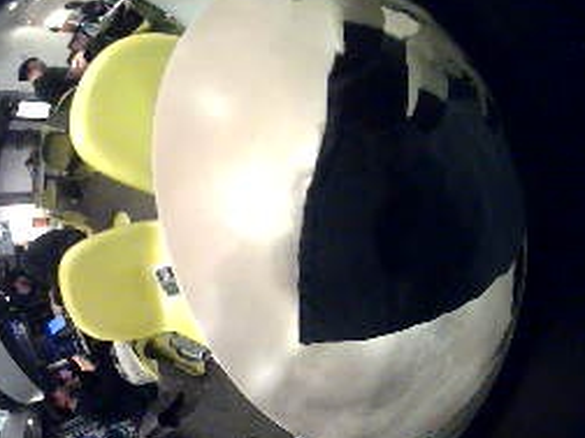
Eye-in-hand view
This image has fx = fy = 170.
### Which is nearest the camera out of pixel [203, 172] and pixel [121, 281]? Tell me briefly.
Pixel [203, 172] is closer to the camera.

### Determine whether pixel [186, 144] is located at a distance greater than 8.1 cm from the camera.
Yep

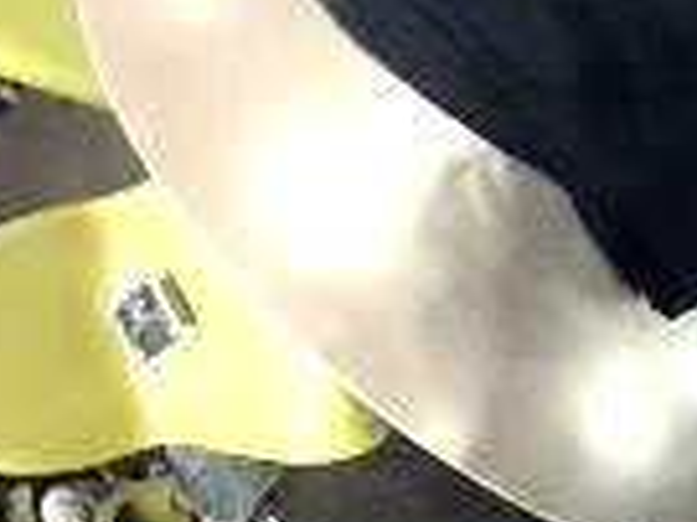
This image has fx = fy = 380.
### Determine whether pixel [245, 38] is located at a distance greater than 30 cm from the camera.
Nope

